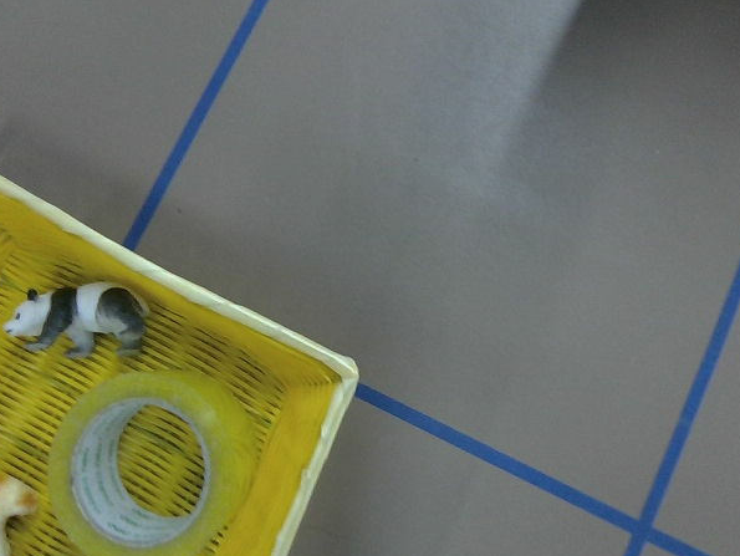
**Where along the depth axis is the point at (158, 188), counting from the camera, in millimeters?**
415

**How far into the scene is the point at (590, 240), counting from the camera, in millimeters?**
412

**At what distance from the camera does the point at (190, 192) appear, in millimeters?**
415

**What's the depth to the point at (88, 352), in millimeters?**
381

